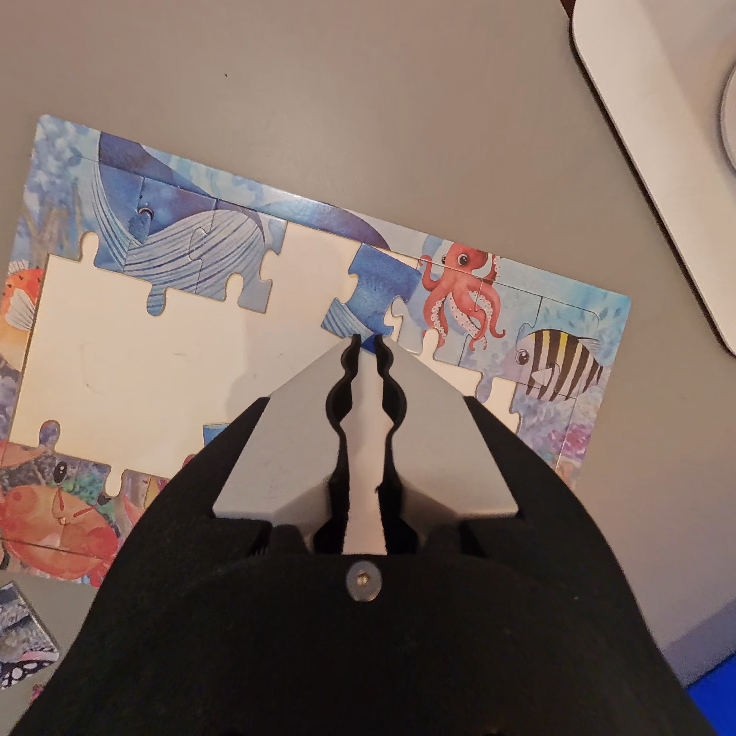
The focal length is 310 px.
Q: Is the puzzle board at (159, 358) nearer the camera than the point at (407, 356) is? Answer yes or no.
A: no
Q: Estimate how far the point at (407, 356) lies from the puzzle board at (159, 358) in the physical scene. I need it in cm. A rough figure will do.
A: From the puzzle board at (159, 358) to the point at (407, 356) it is 12cm.
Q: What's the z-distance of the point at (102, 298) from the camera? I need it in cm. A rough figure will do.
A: The point at (102, 298) appears at a camera distance of 15cm.
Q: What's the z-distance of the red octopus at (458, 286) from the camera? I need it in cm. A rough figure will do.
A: From where the picture was taken, the red octopus at (458, 286) is about 16cm away.
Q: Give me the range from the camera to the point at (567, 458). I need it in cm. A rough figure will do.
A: The camera sees the point at (567, 458) at a depth of 17cm.
